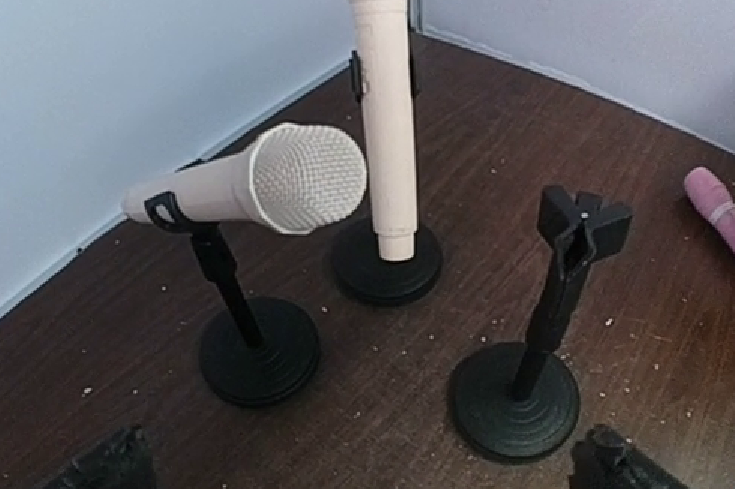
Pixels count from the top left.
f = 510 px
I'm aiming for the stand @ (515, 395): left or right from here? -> From what I can see, right.
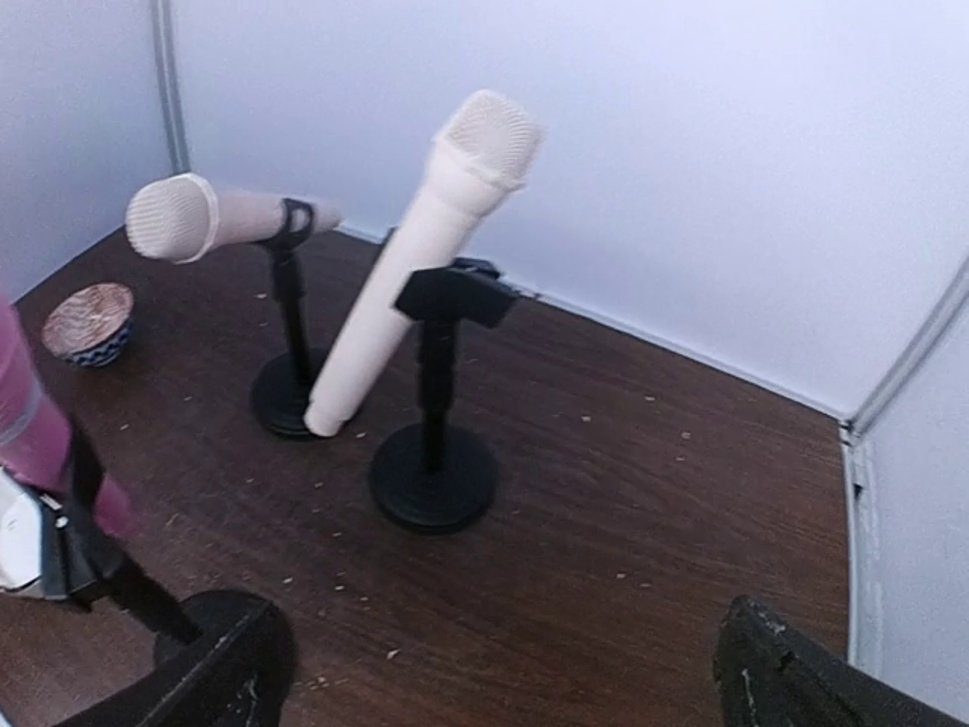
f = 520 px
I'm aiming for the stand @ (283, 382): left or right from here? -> From what I can see, left.
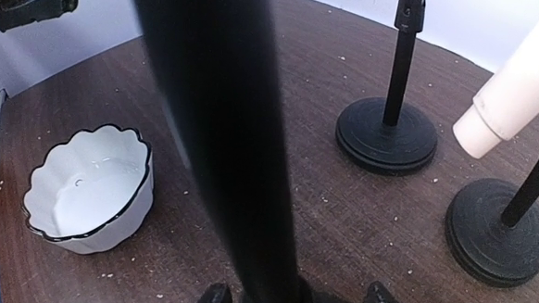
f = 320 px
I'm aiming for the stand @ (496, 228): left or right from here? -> From what I can see, right.
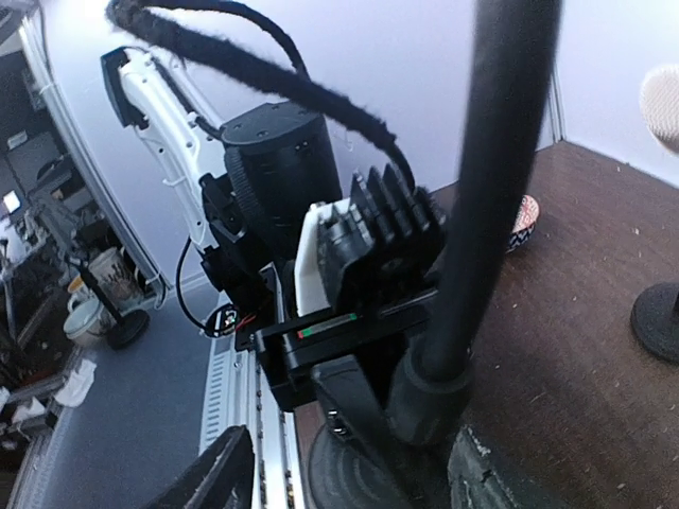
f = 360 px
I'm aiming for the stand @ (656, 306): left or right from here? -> From what I can see, right.
